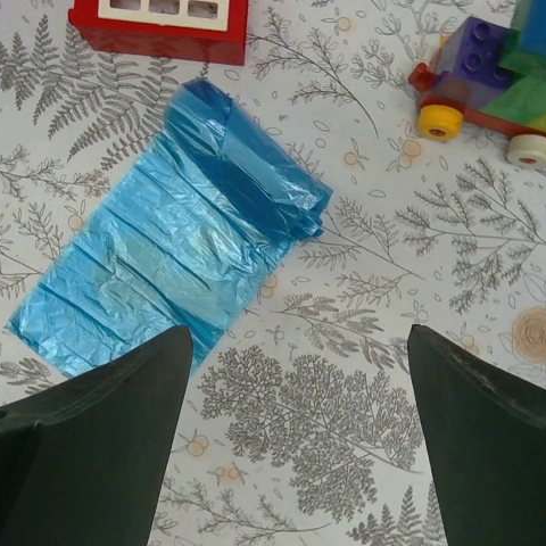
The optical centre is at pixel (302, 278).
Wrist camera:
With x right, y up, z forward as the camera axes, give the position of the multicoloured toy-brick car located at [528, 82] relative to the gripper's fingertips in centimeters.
[11.6, 11.8, 7.5]

